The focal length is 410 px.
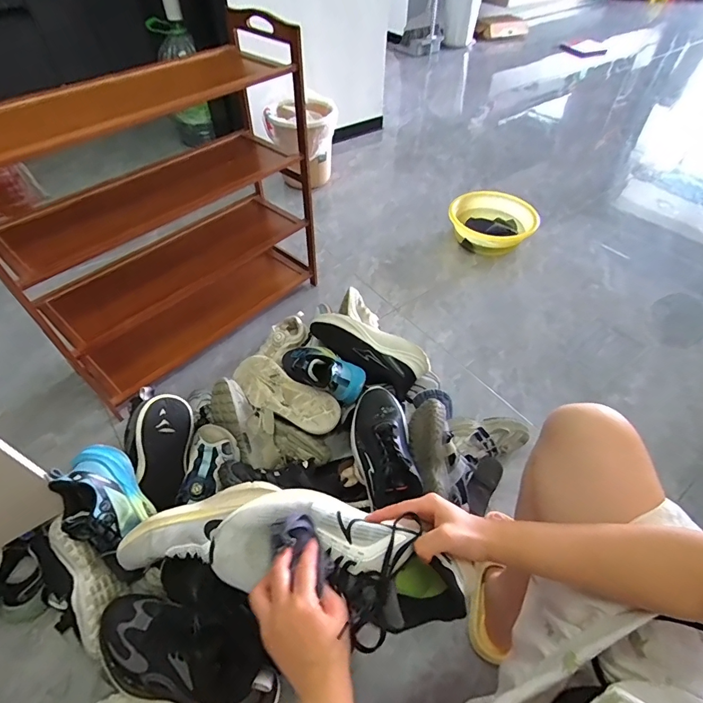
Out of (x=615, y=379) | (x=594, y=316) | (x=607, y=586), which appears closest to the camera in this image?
(x=607, y=586)

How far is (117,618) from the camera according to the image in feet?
1.961

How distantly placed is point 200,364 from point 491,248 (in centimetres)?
97.1

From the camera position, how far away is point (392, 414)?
2.619 ft

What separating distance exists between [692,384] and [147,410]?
141.4cm

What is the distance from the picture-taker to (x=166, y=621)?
59.3 centimetres

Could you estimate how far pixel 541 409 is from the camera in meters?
1.005

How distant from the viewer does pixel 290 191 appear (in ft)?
5.320

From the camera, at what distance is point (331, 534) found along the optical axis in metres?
0.451

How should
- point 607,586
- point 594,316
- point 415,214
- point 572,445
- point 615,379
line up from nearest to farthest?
1. point 607,586
2. point 572,445
3. point 615,379
4. point 594,316
5. point 415,214

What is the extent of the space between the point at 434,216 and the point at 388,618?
140.0 cm

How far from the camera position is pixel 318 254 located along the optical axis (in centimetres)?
139.1

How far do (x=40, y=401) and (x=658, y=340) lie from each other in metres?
1.720

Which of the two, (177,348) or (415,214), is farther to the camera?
(415,214)

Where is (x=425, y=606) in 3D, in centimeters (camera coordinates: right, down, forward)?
(7.8, 26.7, 42.9)

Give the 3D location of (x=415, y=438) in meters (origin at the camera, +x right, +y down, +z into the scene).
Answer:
(0.128, 0.174, 0.823)

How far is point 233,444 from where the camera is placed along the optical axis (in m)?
0.812

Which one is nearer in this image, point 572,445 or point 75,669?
point 572,445

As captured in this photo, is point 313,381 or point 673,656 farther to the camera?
point 313,381

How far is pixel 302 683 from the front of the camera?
1.181 ft

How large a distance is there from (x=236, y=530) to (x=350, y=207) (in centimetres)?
143.2

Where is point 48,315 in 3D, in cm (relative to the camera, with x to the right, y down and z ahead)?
(-64.3, -7.6, 87.7)

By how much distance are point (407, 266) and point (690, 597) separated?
3.604 feet
